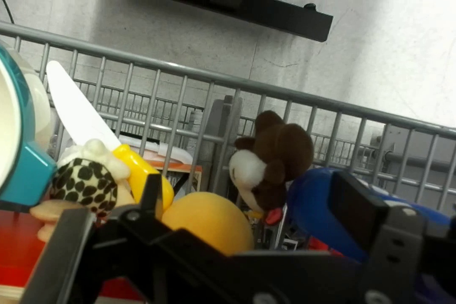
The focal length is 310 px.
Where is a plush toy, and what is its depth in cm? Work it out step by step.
Location: (272, 158)
Edge pixels: (245, 202), (290, 124)
Size in pixels = √((290 − 245)² + (202 − 124)²) = 90 px
Physical size ≈ 6.3 cm
Distance = focal length × physical size / size in pixels = 310 × 6.3 / 90 = 21.7 cm
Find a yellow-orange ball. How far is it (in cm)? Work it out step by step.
Location: (203, 212)
Edge pixels: (174, 201), (253, 240)
Size in pixels = √((253 − 174)² + (240 − 201)²) = 88 px
Physical size ≈ 5.7 cm
Distance = focal length × physical size / size in pixels = 310 × 5.7 / 88 = 20.1 cm
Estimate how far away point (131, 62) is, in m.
0.23
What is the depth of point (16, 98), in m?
0.17
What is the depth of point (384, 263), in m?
0.08
